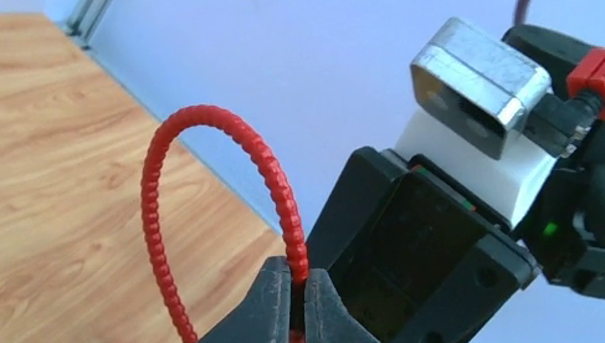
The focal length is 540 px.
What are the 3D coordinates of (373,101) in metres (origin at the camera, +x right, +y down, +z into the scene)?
(0.099, -0.097, 0.764)

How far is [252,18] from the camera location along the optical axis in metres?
0.783

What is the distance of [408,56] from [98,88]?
41.8cm

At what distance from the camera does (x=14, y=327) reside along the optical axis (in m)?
0.404

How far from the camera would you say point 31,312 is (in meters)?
0.423

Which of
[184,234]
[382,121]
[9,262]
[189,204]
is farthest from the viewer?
[382,121]

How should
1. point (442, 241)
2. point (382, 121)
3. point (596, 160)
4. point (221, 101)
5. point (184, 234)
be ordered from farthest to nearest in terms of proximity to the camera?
point (221, 101) > point (382, 121) > point (184, 234) > point (596, 160) > point (442, 241)

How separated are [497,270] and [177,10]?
28.59 inches

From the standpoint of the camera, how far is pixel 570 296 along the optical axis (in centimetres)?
75.8

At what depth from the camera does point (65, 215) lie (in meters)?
0.523

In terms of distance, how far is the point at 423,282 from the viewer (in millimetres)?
222

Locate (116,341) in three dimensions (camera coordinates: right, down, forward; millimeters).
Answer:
(-162, 147, 455)

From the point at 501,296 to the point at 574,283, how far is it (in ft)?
0.402

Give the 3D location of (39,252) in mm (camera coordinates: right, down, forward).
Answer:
(-235, 73, 471)

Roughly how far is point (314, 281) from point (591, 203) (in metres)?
0.215

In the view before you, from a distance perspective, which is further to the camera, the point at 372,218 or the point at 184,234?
the point at 184,234

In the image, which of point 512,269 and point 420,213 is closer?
point 512,269

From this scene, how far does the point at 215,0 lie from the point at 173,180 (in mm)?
281

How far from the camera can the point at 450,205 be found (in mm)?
208

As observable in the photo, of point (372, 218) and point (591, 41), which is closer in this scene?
point (372, 218)

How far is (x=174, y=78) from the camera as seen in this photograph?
2.770 ft

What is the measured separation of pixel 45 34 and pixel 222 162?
1.004 feet

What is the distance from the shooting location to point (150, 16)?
82.8 cm
